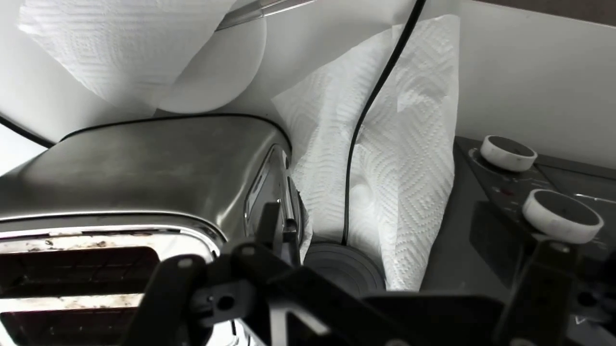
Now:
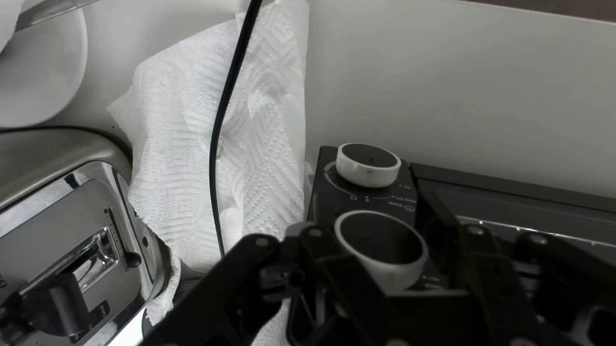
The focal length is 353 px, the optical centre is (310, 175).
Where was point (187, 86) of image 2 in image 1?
[345, 83]
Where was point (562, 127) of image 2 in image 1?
out of view
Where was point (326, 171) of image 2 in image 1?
[472, 158]
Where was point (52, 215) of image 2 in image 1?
[266, 187]
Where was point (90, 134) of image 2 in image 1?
[259, 121]
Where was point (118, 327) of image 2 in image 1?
hidden
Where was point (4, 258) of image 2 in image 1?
[255, 219]
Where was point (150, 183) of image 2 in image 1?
[310, 163]
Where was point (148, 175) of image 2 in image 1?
[311, 156]
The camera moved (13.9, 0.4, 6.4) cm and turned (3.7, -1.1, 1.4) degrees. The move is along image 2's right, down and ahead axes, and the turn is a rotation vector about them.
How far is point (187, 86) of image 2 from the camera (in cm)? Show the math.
In image 1: (345, 83)
Lens distortion: small
Corrected for the turn = (345, 83) rotated by (-3.7, 1.1, -1.4) degrees = (349, 106)
Disparity in x = 349 - 187 = 162 px
Pixels from centre = 349 - 310 = 39 px
Depth = (focal length * move right - pixels from centre * move ahead) / disparity = (353 * 13.9 - 39 * 6.4) / 162 = (4906.7 - 249.6) / 162 = 4657.1 / 162 = 28.7 cm
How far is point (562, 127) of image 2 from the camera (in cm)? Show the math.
In image 1: out of view, so can't triangulate
Depth by eye ~ 29.9 cm
